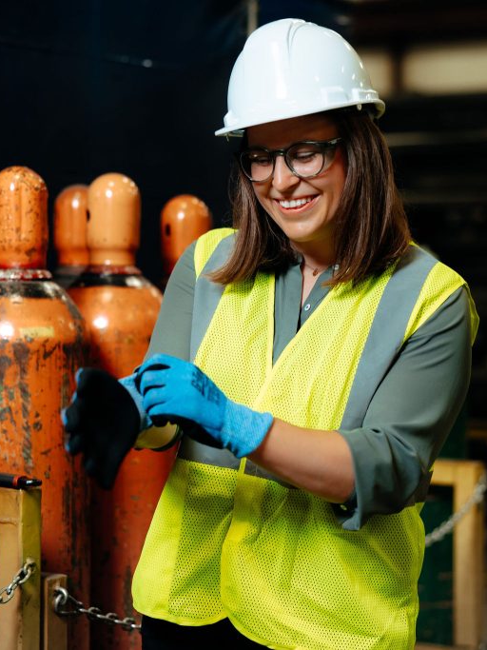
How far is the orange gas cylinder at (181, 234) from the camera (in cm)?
307.6
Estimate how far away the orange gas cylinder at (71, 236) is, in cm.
300.0
